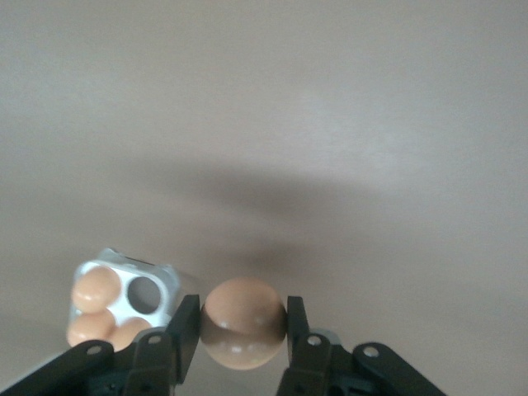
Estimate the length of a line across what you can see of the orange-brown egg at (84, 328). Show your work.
Real size ≈ 4.5 cm
Endpoints: (68, 332), (115, 322)
Apparent size = sqrt((115 - 68)^2 + (332 - 322)^2) = 48 px
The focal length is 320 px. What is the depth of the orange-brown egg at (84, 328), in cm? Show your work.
Depth = focal length * real size / apparent size = 320 * 4.5 / 48 = 30.0 cm
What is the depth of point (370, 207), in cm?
31.2
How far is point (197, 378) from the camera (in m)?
0.36
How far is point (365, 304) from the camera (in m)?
0.32
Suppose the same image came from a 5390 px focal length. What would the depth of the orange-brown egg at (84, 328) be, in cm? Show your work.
Depth = focal length * real size / apparent size = 5390 * 4.5 / 48 = 505.3 cm
